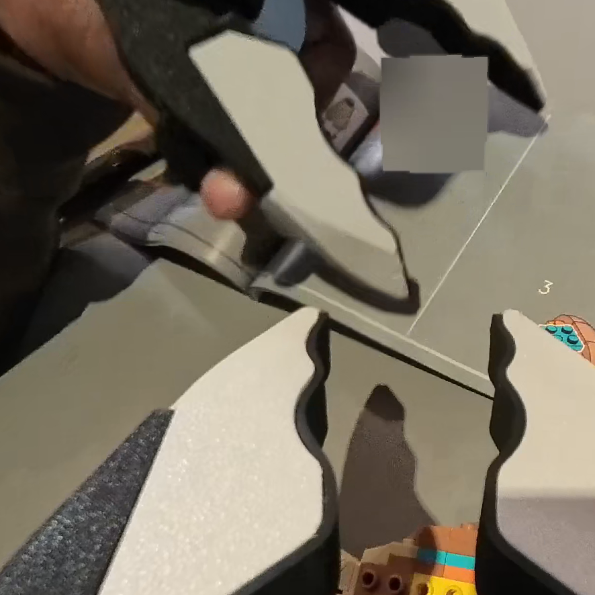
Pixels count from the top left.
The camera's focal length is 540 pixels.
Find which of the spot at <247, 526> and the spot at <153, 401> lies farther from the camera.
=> the spot at <153, 401>
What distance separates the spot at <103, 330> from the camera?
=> 30.8 cm
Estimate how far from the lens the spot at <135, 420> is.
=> 25.4 cm
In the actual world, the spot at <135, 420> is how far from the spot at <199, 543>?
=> 19.2 cm
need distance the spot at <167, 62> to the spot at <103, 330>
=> 18.1 cm
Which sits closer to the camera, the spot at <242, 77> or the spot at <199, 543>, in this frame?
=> the spot at <199, 543>
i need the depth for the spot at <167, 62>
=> 15.8 cm
